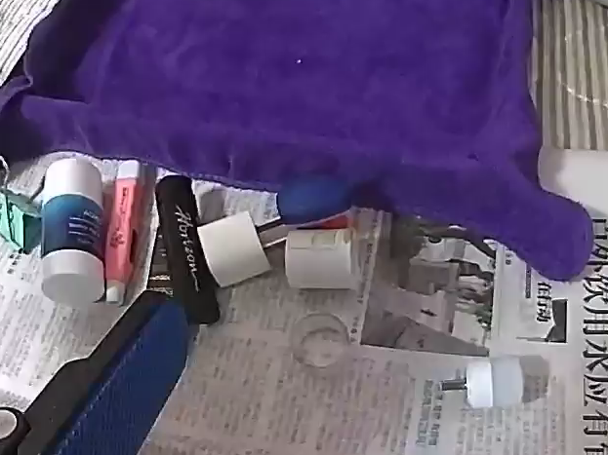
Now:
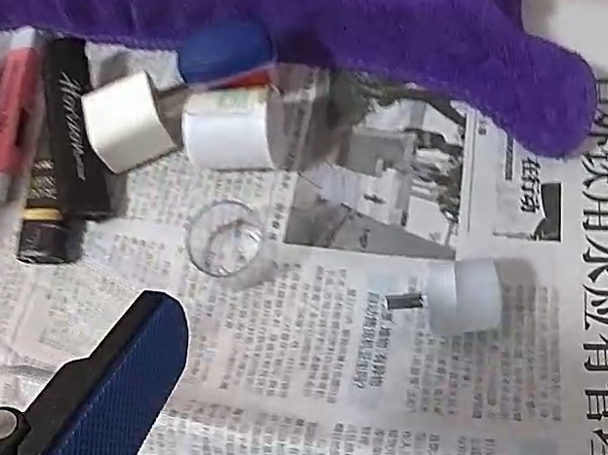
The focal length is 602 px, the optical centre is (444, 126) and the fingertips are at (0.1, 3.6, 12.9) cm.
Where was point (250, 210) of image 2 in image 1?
[335, 320]
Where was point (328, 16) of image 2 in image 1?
[391, 174]
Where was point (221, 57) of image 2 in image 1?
[312, 206]
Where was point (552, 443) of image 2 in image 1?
out of view
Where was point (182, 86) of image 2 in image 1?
[276, 223]
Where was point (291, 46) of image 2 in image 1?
[360, 194]
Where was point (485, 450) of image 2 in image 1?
out of view
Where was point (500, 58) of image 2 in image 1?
[521, 210]
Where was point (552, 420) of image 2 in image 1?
out of view
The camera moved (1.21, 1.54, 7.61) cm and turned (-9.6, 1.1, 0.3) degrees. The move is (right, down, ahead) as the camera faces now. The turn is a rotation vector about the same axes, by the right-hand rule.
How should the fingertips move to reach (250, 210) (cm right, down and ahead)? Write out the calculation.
In image 1: (335, 320)
Lens distortion: small
Without the rotation = (335, 320) rotated by (9.6, -1.1, -0.3) degrees = (328, 214)
Disparity in x = 328 - 250 = 78 px
Pixels from centre = 328 - 444 = -116 px
Depth = (focal length * move right - pixels from centre * move ahead) / disparity = (602 * 1.21 - (-116) * 7.61) / 78 = (728.42 - (-882.76)) / 78 = 1611.18 / 78 = 20.7 cm
Right of the camera ~ -6.9 cm
Down from the camera ~ 3.0 cm
Offset = (right, down, depth) - fingertips = (-6.9, 3.0, 20.7) - (0.1, 3.6, 12.9) = (-7.0, -0.6, 7.8) cm
Between the fingers? no
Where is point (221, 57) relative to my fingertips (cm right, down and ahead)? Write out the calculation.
In image 1: (312, 206)
Lens distortion: too large to triangulate
Depth ~ 19.9 cm
Right of the camera ~ -7.8 cm
Down from the camera ~ -2.4 cm
Offset = (right, down, depth) - fingertips = (-7.8, -2.4, 19.9) - (0.1, 3.6, 12.9) = (-7.9, -6.0, 7.0) cm
Between the fingers? no
